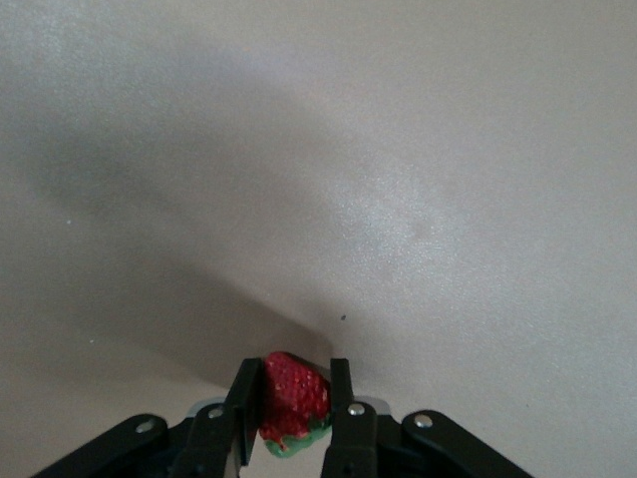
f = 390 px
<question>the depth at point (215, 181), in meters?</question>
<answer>About 0.151 meters.</answer>
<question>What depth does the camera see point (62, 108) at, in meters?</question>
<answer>About 0.143 meters.</answer>
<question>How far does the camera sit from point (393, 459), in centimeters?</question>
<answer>About 10.5 centimeters.</answer>
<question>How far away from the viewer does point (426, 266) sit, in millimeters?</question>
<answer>About 162 millimeters.</answer>
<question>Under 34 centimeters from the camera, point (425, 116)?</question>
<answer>Yes.</answer>
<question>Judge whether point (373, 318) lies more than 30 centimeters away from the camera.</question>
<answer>No.</answer>
